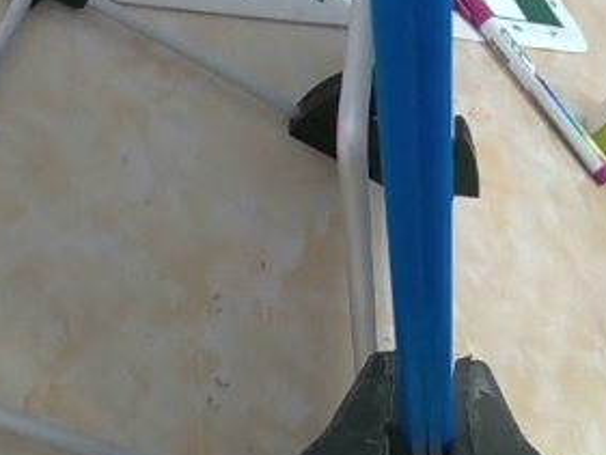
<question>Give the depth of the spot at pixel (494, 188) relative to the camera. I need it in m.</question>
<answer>0.392 metres</answer>
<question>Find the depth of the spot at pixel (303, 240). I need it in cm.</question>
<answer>30.4 centimetres</answer>
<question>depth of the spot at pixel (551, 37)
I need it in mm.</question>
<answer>516 millimetres</answer>
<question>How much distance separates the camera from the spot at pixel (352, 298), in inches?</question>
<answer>11.8 inches</answer>
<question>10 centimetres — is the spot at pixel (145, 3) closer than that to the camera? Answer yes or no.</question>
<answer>No</answer>
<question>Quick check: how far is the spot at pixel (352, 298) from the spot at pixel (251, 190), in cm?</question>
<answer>4.7 centimetres</answer>
